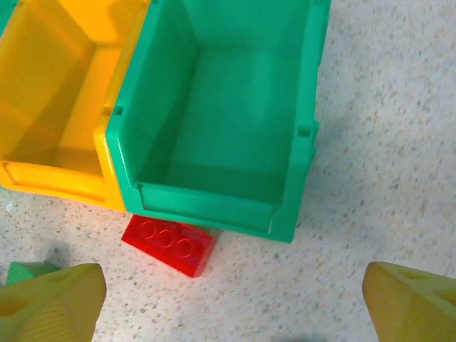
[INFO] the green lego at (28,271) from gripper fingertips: 19.3 cm
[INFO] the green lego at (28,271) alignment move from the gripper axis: left: 15.2 cm and down: 8.5 cm
